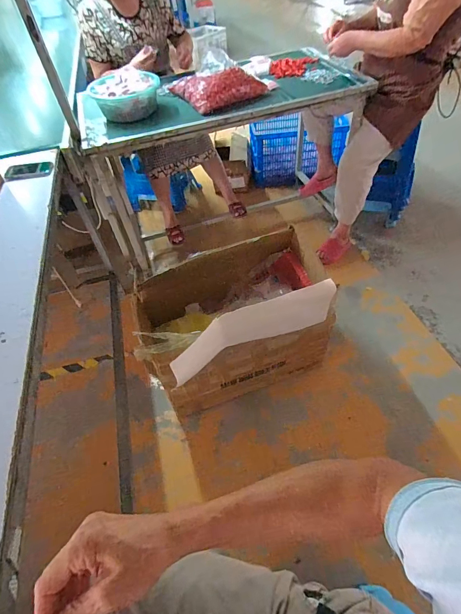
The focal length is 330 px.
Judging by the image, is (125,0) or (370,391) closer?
(370,391)

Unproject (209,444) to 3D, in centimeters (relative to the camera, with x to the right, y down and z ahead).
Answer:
(-8.0, 52.0, 125.4)

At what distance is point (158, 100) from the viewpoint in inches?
55.78

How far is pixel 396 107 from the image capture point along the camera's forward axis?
1.472 meters

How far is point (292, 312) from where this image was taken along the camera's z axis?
995mm

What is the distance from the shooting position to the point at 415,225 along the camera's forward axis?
84.36 inches

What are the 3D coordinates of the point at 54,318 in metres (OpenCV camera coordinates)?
(-0.851, 0.057, 1.602)

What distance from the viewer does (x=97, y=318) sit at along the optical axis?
174.3 centimetres

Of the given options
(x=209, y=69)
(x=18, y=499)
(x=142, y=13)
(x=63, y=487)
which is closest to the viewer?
(x=18, y=499)

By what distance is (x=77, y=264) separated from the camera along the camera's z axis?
1.761 metres

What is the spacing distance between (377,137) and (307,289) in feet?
3.435

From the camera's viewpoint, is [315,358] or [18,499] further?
[315,358]

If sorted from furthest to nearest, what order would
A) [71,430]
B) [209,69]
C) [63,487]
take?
[209,69] → [71,430] → [63,487]

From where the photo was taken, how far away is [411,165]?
179.2 centimetres

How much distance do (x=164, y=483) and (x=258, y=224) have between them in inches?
63.99

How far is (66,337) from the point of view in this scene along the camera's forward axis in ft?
5.357

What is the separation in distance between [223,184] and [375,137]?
882 millimetres

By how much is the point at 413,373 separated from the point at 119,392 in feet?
3.899

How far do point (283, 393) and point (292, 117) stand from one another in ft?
5.669

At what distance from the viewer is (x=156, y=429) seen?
1.294 m

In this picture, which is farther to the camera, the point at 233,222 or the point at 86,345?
the point at 233,222

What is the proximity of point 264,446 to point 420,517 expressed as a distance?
107.6cm

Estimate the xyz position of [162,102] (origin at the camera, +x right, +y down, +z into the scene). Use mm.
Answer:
(-291, -879, 1421)
